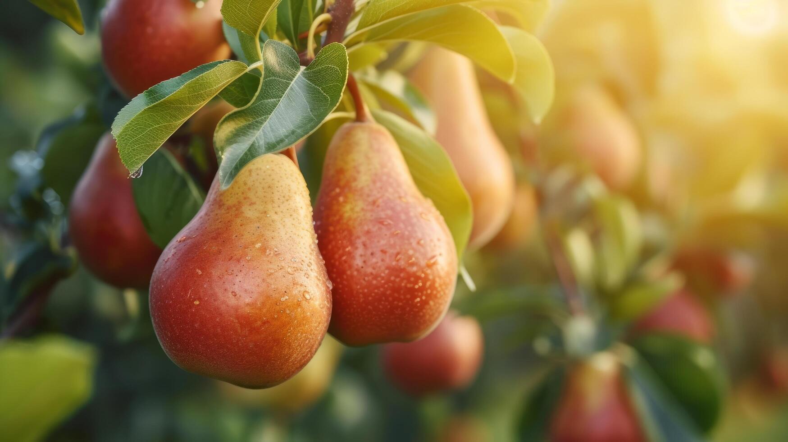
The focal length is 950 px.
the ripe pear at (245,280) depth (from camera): 0.362 metres
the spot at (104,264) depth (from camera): 0.496 metres
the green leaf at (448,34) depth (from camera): 0.426 metres
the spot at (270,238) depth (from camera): 0.375 metres
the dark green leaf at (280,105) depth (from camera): 0.359 metres
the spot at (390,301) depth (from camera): 0.396 metres
